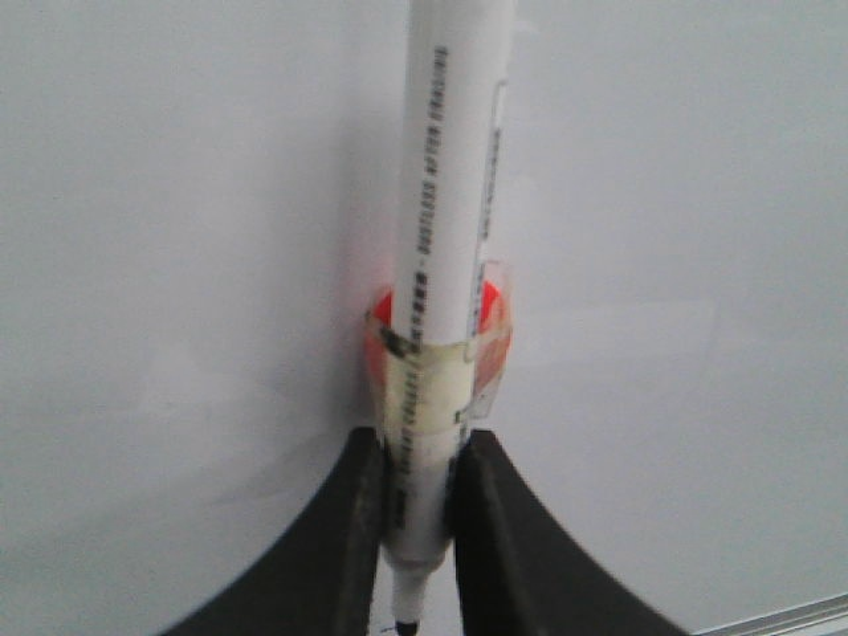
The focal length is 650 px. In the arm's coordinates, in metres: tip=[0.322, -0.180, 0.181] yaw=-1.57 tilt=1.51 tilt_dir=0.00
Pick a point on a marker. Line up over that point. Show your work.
Marker: at (457, 53)
Where the gripper would land: (422, 477)
Offset right in the picture ≈ 0.002 m
Offset up in the picture ≈ -0.004 m
Picture right, in the arm's axes = (cos(yaw), sin(yaw)) = (cos(-1.57), sin(-1.57)) = (0.001, -1.000)
Picture up, in the arm's axes = (-sin(yaw), cos(yaw)) = (1.000, 0.001)
Move = offset right × picture right + offset up × picture up = 0.002 × (0.001, -1.000) + (-0.004) × (1.000, 0.001) = (-0.004, -0.002) m
Target = tip + move = (0.322, -0.180) + (-0.004, -0.002) = (0.318, -0.182) m
Length of the move = √((-0.004)² + (-0.002)²) = 0.004 m
Lined up before moving (within 0.02 m)? 0.004 < 0.02, so yes
